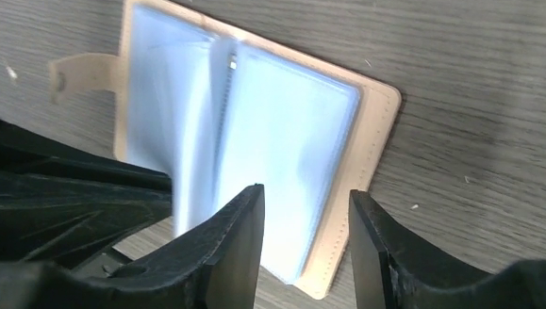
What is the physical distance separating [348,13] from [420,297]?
0.128 metres

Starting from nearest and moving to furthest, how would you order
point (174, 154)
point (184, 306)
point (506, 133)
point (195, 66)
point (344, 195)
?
point (184, 306) → point (506, 133) → point (344, 195) → point (195, 66) → point (174, 154)

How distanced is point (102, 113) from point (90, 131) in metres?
0.021

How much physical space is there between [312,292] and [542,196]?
0.110 m

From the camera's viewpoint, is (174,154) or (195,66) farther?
(174,154)

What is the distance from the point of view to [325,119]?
16.6 centimetres

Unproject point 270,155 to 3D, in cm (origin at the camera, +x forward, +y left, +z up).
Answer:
(18.6, 0.1, -0.1)

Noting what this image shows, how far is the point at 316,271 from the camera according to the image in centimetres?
18.9

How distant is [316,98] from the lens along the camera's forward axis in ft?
0.546

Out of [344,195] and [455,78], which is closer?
[455,78]

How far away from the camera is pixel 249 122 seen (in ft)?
0.623

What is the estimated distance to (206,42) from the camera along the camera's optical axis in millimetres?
195

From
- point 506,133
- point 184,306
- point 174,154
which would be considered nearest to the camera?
point 184,306

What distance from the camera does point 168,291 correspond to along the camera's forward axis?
56 millimetres

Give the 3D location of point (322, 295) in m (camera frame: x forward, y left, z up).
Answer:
(0.192, -0.024, -0.067)

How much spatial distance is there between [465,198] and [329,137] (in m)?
0.058

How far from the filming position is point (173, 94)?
21.6 cm

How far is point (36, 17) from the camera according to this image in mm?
286

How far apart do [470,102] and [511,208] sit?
40 mm

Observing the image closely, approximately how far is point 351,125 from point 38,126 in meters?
0.258

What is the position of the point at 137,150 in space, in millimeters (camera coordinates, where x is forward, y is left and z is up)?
(252, 80, 3)

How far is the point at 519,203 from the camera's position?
13.4 centimetres

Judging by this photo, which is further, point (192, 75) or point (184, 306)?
point (192, 75)
